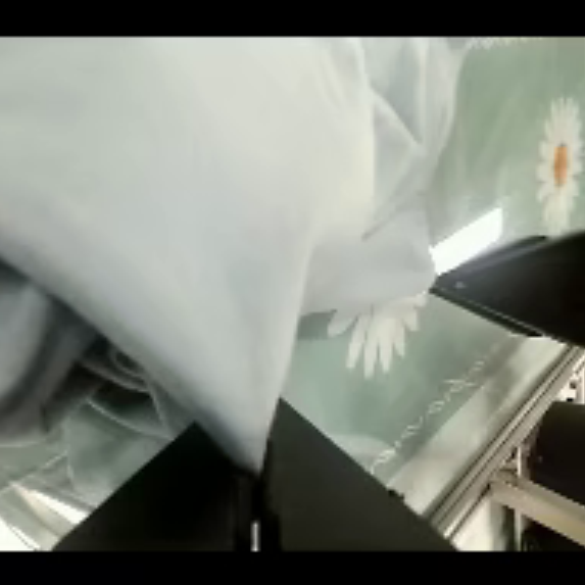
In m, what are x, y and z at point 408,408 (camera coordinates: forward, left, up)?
(0.457, -0.072, -0.072)

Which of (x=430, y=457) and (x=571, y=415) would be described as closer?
(x=430, y=457)

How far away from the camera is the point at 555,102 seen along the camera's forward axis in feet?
2.014

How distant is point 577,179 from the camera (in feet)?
2.242

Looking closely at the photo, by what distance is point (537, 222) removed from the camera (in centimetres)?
60.8

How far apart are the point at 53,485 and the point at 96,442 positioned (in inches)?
0.78

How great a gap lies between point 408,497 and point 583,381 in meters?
0.358

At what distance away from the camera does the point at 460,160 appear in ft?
1.574

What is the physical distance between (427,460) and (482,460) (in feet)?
0.304

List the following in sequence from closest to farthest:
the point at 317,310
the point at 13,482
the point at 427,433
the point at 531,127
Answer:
the point at 13,482 → the point at 317,310 → the point at 427,433 → the point at 531,127

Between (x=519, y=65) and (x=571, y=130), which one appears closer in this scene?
(x=519, y=65)

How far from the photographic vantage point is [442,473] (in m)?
0.506

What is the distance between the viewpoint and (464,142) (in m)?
0.480

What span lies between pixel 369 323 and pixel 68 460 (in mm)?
201

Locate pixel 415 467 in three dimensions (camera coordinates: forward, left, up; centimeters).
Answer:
(47.1, -7.8, -11.2)

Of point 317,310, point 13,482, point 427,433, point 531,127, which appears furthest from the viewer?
point 531,127

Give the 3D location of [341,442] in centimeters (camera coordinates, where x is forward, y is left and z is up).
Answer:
(39.6, -2.6, -8.1)

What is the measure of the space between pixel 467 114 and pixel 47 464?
352 mm

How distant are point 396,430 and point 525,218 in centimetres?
22.9

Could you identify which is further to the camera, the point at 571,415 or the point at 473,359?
the point at 571,415

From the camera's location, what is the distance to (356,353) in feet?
1.311

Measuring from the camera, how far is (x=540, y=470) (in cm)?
61.0

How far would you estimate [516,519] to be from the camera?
24.34 inches
